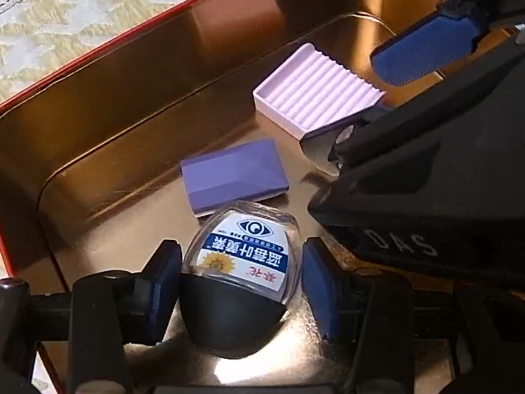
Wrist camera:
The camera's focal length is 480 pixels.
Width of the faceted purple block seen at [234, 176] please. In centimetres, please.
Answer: 2.0
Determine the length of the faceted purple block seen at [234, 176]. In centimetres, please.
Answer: 3.6
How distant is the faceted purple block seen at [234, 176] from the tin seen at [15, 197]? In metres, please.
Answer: 0.081
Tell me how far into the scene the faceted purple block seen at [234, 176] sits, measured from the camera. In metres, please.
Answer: 0.173
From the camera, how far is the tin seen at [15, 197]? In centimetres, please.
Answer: 15.9
